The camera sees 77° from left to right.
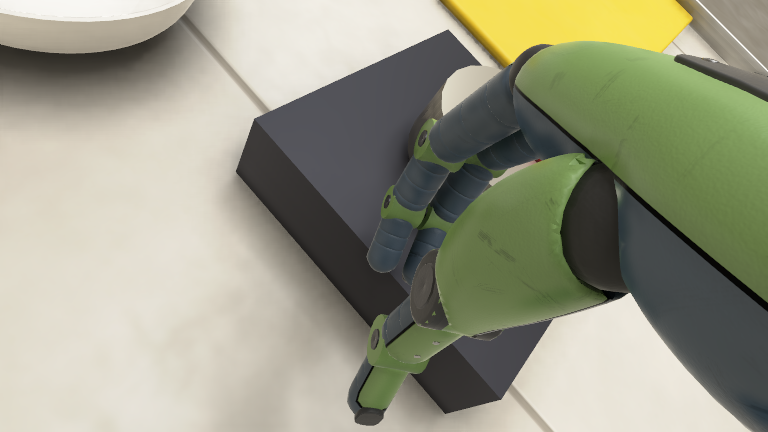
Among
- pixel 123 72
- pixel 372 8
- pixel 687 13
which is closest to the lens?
pixel 123 72

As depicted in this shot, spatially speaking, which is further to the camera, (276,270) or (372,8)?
(372,8)

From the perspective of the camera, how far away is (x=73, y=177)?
0.780ft

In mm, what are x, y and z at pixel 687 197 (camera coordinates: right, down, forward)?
(38, -2, 61)

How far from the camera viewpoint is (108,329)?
21.4 centimetres

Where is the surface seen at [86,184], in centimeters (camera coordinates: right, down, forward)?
(-14.7, -1.6, 23.9)

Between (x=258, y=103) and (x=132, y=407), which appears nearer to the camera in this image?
(x=132, y=407)

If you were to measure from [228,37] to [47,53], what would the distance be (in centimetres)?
10.4

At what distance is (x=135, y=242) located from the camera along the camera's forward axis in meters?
0.24

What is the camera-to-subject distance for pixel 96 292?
21.9 cm

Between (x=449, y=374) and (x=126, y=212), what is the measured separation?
181 mm

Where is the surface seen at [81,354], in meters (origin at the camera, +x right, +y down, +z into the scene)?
(-0.129, 0.059, 0.205)

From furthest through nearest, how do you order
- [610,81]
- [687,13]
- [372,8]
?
[687,13] → [372,8] → [610,81]

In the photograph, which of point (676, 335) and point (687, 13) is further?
point (687, 13)

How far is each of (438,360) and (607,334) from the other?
17.1 centimetres

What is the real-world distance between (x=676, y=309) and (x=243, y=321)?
21.4cm

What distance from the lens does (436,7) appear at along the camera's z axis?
0.45m

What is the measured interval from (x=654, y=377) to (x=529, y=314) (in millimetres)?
318

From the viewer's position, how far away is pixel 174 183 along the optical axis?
259 mm

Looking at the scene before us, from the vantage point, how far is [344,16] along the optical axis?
386 mm

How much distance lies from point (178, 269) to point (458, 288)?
179mm

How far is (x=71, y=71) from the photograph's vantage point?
0.864 feet

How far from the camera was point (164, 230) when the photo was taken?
9.65 inches
